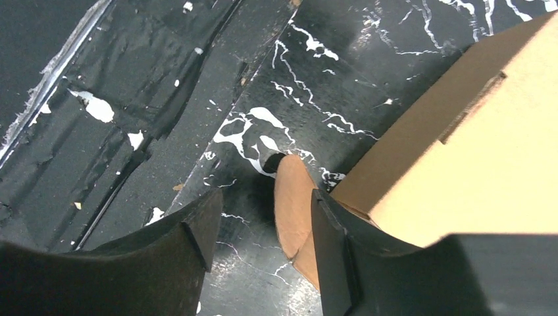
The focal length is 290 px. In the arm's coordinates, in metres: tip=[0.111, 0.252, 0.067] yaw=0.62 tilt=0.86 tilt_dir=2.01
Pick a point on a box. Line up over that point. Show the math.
Box: at (456, 174)
Where the gripper would land: (250, 183)
Error right in the image ≈ 0.111 m
Error up in the image ≈ 0.009 m
Image right, in the arm's axes = (cos(yaw), sin(yaw)) = (cos(0.62), sin(0.62)) = (0.814, 0.581)
Image up, in the arm's axes = (-sin(yaw), cos(yaw)) = (-0.581, 0.814)
Move = error right · image right + error up · image up = 0.111 · (0.814, 0.581) + 0.009 · (-0.581, 0.814) = (0.085, 0.072) m
Target = tip + move = (0.111, 0.252) + (0.085, 0.072) = (0.196, 0.324) m
Length of the move = √(0.085² + 0.072²) = 0.111 m
Lined up already (within 0.02 m)? 0.111 ≥ 0.02, so no
